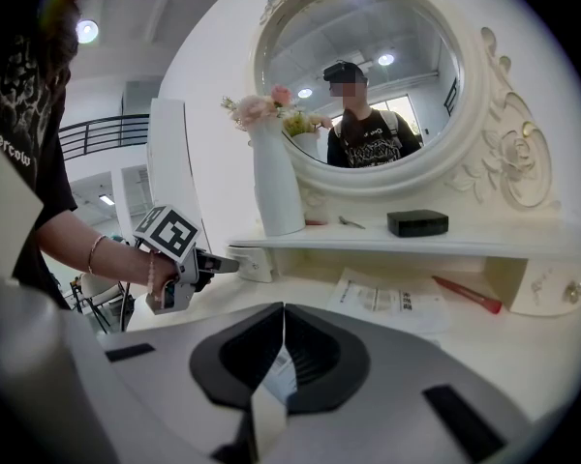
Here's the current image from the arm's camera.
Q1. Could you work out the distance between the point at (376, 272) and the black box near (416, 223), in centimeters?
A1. 13.0 centimeters

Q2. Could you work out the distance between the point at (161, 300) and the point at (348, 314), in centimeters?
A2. 27.4 centimeters

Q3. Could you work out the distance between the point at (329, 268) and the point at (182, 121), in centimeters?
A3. 130.1 centimeters

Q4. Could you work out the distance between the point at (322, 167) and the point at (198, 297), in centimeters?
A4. 37.2 centimeters

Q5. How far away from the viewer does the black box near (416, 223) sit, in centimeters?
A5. 13.2 centimeters.

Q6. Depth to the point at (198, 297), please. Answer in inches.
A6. Somewhere near 10.6 inches.

